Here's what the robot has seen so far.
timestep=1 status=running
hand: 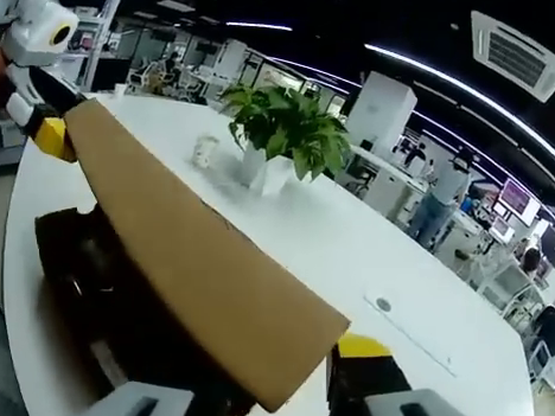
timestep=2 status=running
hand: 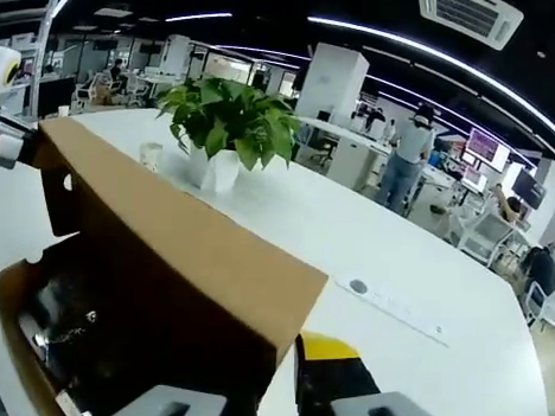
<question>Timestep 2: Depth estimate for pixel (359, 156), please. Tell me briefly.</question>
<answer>The camera is 3.028 m from pixel (359, 156).</answer>
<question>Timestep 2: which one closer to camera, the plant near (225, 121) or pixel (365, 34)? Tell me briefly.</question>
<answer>The plant near (225, 121) is closer to the camera.</answer>
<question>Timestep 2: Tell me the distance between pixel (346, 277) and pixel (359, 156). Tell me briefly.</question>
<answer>roughly 2.813 m</answer>
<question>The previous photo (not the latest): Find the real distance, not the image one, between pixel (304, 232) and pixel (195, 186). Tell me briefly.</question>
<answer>It's about 0.289 m.</answer>
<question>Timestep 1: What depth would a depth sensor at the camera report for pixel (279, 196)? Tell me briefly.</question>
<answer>Maybe 0.742 m.</answer>
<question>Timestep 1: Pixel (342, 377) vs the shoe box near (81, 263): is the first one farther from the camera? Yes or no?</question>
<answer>No</answer>
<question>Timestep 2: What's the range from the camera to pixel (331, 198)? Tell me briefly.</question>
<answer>The depth is 0.879 m.</answer>
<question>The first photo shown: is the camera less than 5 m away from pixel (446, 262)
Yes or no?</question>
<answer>Yes</answer>
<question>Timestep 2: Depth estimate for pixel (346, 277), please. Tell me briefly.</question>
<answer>0.494 m or so.</answer>
